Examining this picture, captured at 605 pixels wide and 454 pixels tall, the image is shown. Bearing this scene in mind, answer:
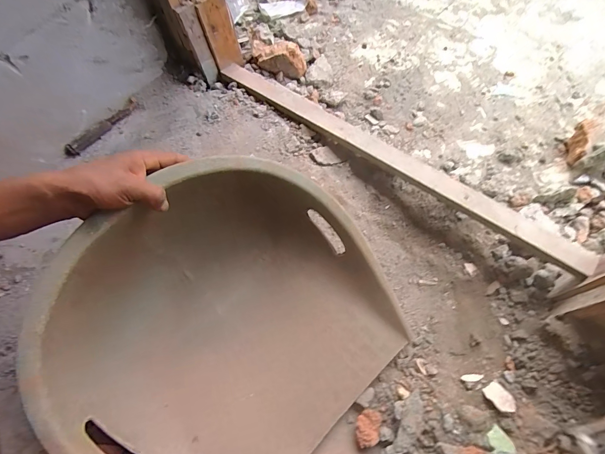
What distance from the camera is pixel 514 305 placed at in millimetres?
529

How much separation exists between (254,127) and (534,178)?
549mm

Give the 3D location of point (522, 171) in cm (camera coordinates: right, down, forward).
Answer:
(42.7, -10.7, 65.2)

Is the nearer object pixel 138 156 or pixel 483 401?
pixel 138 156

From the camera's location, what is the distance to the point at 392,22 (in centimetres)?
85.0

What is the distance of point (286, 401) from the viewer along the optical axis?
0.482 m

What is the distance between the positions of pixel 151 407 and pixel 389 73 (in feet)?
2.587

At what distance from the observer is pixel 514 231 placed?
0.504m

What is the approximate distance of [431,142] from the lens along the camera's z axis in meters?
0.693

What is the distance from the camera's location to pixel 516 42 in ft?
2.594

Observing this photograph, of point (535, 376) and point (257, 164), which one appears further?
point (535, 376)

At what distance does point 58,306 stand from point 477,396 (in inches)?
20.97

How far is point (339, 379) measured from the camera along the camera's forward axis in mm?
492

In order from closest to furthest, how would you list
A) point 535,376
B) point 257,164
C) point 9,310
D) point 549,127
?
point 257,164 < point 535,376 < point 9,310 < point 549,127

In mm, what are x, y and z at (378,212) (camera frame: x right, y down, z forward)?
(136, -26, 607)

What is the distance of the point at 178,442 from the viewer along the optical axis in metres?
0.442

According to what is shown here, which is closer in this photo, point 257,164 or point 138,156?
point 138,156

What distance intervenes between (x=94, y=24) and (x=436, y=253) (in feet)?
2.306

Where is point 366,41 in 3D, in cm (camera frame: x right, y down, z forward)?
(15.6, -45.4, 82.5)

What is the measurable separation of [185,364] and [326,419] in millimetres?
215

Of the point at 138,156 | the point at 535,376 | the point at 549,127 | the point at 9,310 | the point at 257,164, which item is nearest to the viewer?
the point at 138,156

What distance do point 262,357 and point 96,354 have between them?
222 millimetres

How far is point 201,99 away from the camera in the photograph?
70.7cm
